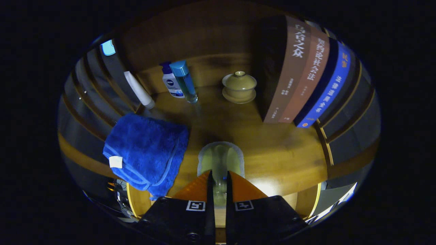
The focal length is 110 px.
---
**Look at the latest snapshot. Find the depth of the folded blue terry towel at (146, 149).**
164 mm

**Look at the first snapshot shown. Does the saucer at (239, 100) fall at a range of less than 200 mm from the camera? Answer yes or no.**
No

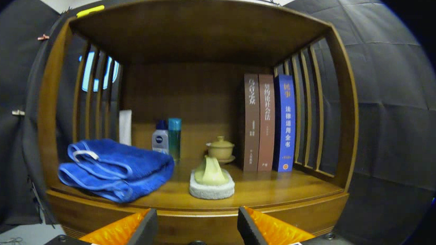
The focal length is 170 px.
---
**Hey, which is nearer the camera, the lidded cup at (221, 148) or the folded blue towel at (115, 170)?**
The folded blue towel

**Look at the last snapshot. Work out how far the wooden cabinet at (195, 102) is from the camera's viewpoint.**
552 mm

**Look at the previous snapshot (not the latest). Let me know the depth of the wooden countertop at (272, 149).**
205 mm

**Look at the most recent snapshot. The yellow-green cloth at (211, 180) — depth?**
245 mm

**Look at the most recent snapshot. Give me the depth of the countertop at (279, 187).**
280 mm

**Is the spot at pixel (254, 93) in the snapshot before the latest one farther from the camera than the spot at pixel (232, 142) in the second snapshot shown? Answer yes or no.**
No

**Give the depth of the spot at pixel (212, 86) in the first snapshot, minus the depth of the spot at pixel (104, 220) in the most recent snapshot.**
164 mm

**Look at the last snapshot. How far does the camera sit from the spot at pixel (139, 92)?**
529 mm

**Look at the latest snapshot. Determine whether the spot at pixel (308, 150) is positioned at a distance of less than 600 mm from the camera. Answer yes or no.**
Yes

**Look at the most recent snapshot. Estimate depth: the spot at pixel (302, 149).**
424 mm

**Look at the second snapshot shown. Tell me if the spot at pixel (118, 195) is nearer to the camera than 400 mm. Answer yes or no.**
Yes

